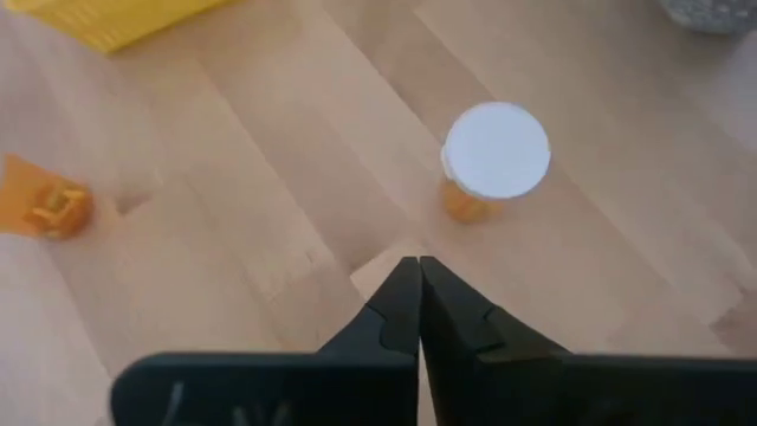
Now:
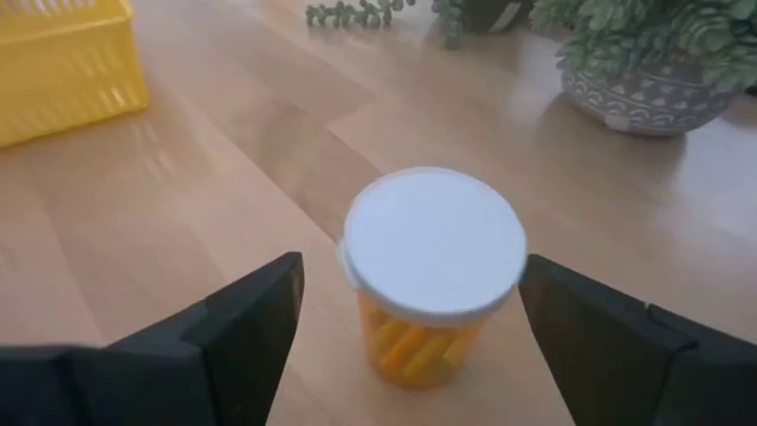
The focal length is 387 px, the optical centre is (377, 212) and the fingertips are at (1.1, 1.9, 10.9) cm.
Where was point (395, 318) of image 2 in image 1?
[467, 195]
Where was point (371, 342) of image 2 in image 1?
[449, 199]
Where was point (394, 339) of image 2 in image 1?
[461, 199]
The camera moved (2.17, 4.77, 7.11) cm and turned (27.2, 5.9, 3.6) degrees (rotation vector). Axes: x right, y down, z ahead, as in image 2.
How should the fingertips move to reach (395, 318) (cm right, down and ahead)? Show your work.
Match in image 1: (467, 195)
Lens distortion: small
Corrected for the turn = (467, 195) rotated by (-27.2, -5.9, -3.6) degrees = (436, 383)
Parallax in y = 383 - 318 = 65 px
Pixels from centre = 383 - 212 = 171 px
Depth = (focal length · move down - pixels from centre · move ahead) / parallax = (387 · 4.77 - 171 · 7.11) / 65 = (1845.99 - 1215.81) / 65 = 630.18 / 65 = 9.7 cm
Right of the camera = (x - centre x) · depth / focal length = (395 - 377) · 9.7 / 387 = 0.5 cm
Down from the camera = (y - centre y) · depth / focal length = (318 - 212) · 9.7 / 387 = 2.7 cm
Offset = (right, down, depth) - fingertips = (0.5, 2.7, 9.7) - (1.1, 1.9, 10.9) = (-0.6, 0.8, -1.2) cm
Between the fingers? yes
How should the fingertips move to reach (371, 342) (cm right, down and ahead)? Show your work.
Match in image 1: (449, 199)
Lens distortion: small
Corrected for the turn = (449, 199) rotated by (-27.2, -5.9, -3.6) degrees = (418, 390)
Parallax in y = 390 - 342 = 48 px
Pixels from centre = 390 - 212 = 178 px
Depth = (focal length · move down - pixels from centre · move ahead) / parallax = (387 · 4.77 - 178 · 7.11) / 48 = (1845.99 - 1265.58) / 48 = 580.41 / 48 = 12.1 cm
Right of the camera = (x - centre x) · depth / focal length = (371 - 377) · 12.1 / 387 = -0.2 cm
Down from the camera = (y - centre y) · depth / focal length = (342 - 212) · 12.1 / 387 = 4.1 cm
Offset = (right, down, depth) - fingertips = (-0.2, 4.1, 12.1) - (1.1, 1.9, 10.9) = (-1.3, 2.2, 1.2) cm
Between the fingers? no
